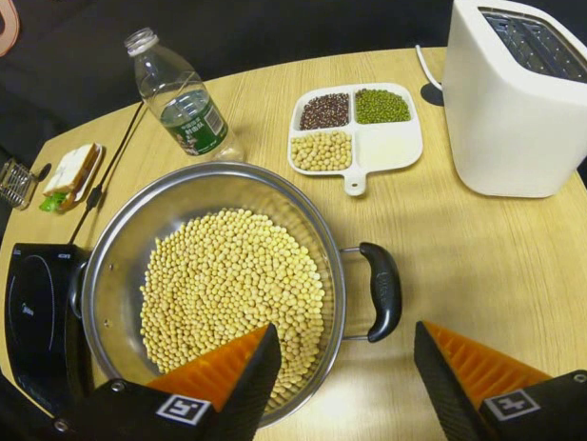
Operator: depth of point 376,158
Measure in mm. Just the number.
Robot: 324
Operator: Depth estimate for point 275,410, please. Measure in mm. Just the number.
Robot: 188
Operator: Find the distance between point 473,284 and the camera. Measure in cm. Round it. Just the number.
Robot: 24
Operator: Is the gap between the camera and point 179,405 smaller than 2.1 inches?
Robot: nope
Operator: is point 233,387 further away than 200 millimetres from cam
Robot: nope
